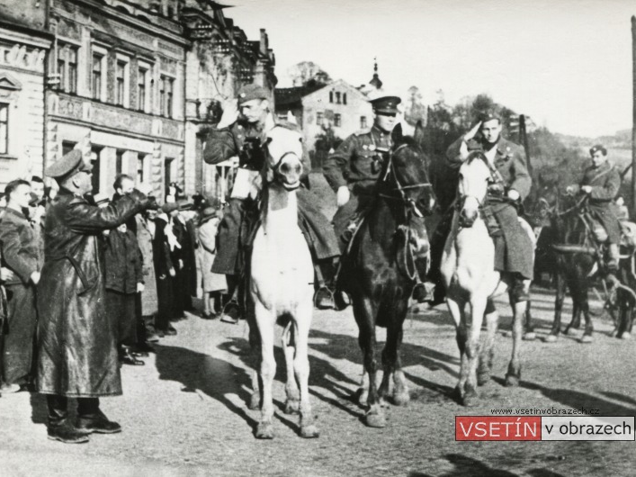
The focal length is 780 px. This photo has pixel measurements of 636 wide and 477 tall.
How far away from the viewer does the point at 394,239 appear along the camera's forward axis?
308 inches

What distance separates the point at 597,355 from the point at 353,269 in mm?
5281

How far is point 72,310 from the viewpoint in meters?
6.89

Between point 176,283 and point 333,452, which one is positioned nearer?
point 333,452

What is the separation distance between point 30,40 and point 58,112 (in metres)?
4.34

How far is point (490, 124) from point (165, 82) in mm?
23160

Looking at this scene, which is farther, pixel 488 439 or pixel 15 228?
pixel 15 228

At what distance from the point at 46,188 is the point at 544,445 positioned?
9.99m

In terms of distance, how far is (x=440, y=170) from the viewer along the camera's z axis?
23524mm

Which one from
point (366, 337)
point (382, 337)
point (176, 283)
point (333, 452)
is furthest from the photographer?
point (176, 283)

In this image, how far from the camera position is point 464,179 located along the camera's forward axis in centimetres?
831

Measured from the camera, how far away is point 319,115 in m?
17.3

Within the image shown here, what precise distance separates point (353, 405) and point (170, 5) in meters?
24.2

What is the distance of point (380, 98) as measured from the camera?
8.71 meters

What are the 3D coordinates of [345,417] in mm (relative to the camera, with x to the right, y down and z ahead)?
(281, 1800, 7815)

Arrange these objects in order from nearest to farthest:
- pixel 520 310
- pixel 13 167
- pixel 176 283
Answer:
pixel 520 310
pixel 176 283
pixel 13 167

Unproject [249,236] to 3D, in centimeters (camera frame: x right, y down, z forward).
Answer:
(-66, -2, 754)

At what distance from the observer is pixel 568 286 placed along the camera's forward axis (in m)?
13.7

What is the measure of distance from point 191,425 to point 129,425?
23.4 inches

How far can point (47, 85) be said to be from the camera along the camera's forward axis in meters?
24.6

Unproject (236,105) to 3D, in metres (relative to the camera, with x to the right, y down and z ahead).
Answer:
(-0.86, -1.39, 8.15)

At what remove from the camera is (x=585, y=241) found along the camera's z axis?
1349 cm

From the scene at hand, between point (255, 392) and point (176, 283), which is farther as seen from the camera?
point (176, 283)
